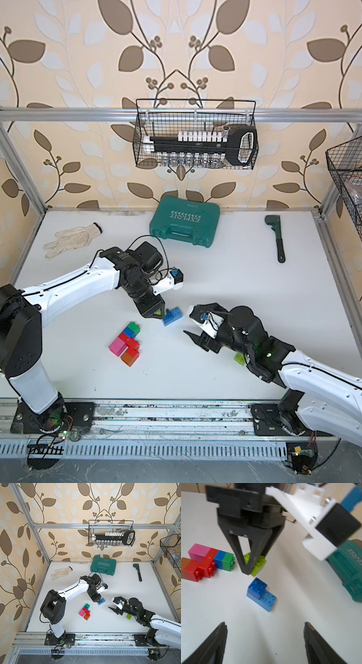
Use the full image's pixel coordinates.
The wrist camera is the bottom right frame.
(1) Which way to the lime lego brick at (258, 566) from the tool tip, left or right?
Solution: left
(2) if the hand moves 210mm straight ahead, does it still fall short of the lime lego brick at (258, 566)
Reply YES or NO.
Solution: NO
